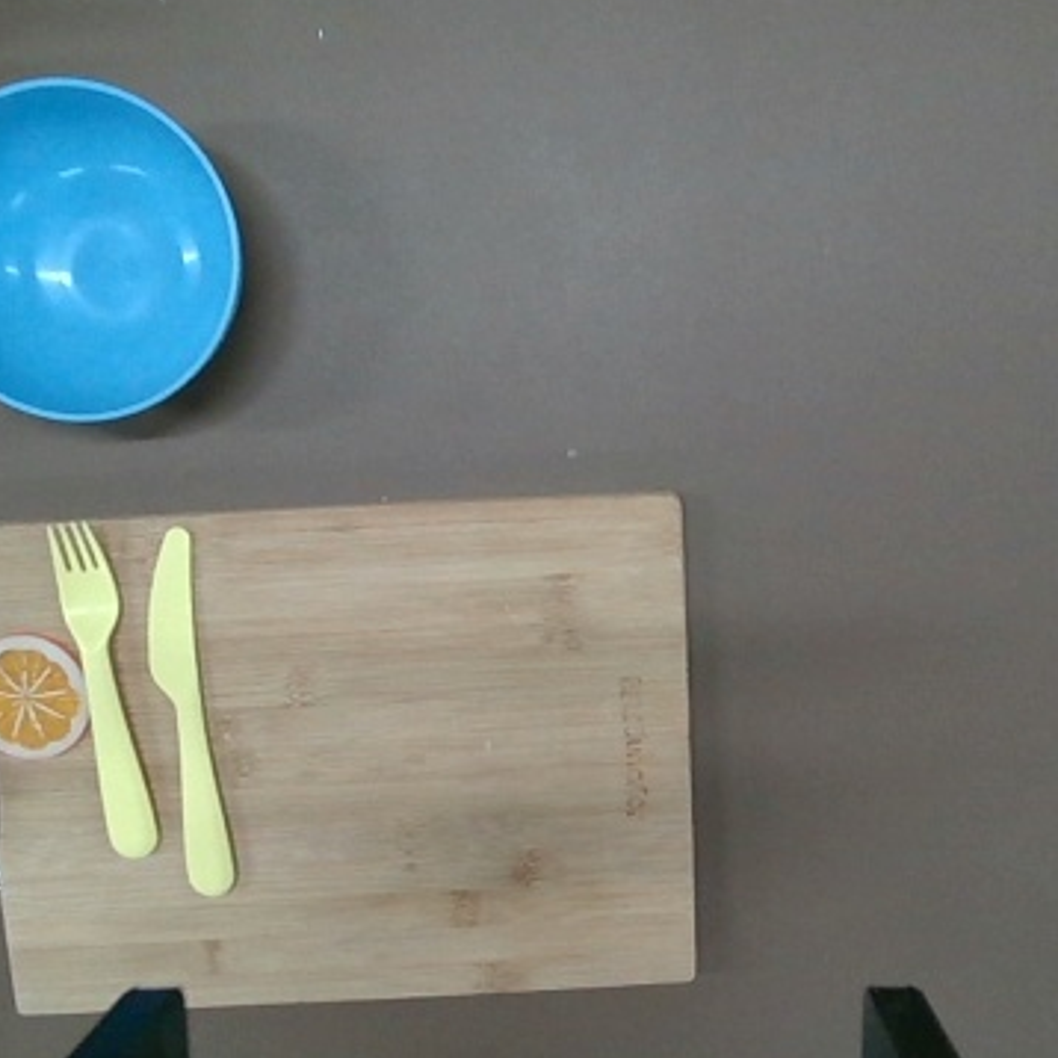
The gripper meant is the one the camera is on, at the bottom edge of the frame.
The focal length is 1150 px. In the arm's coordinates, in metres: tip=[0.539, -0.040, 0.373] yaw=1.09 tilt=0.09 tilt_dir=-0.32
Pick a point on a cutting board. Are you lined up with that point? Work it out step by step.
Cutting board: at (450, 684)
Spot straight below the gripper: (565, 573)
Offset right in the image ≈ -0.054 m
Offset up in the image ≈ -0.051 m
Image right, in the arm's axes = (cos(yaw), sin(yaw)) = (cos(1.09), sin(1.09)) = (0.462, 0.887)
Image up, in the arm's axes = (-sin(yaw), cos(yaw)) = (-0.887, 0.462)
Move = offset right × image right + offset up × image up = -0.054 × (0.462, 0.887) + (-0.051) × (-0.887, 0.462) = (0.020, -0.071) m
New position = tip + move = (0.539, -0.040) + (0.020, -0.071) = (0.559, -0.111) m
Length of the move = √(0.020² + (-0.071)²) = 0.074 m
Lined up (within 0.02 m)? 0.074 ≥ 0.02, so no
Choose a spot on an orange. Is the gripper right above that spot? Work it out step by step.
Orange: at (22, 684)
Spot straight below the gripper: (565, 573)
Offset right in the image ≈ -0.250 m
Offset up in the image ≈ -0.044 m
Image right, in the arm's axes = (cos(yaw), sin(yaw)) = (cos(1.09), sin(1.09)) = (0.462, 0.887)
Image up, in the arm's axes = (-sin(yaw), cos(yaw)) = (-0.887, 0.462)
Move = offset right × image right + offset up × image up = -0.250 × (0.462, 0.887) + (-0.044) × (-0.887, 0.462) = (-0.076, -0.242) m
New position = tip + move = (0.539, -0.040) + (-0.076, -0.242) = (0.463, -0.282) m
Length of the move = √((-0.076)² + (-0.242)²) = 0.254 m
Lined up (within 0.02 m)? 0.254 ≥ 0.02, so no
